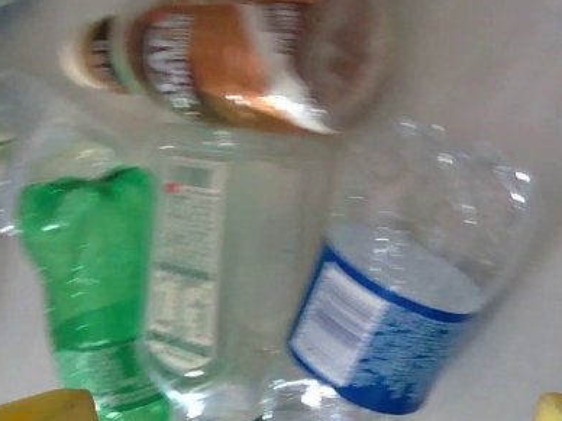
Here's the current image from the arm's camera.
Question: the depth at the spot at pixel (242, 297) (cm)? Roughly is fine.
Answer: 20 centimetres

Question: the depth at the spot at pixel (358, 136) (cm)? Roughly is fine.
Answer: 23 centimetres

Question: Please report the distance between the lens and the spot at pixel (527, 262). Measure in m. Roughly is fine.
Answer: 0.20 metres

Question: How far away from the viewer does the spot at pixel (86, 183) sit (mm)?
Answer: 240 millimetres

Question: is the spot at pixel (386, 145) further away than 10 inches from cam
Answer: no

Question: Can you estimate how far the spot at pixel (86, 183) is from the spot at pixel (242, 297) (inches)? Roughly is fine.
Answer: 3 inches

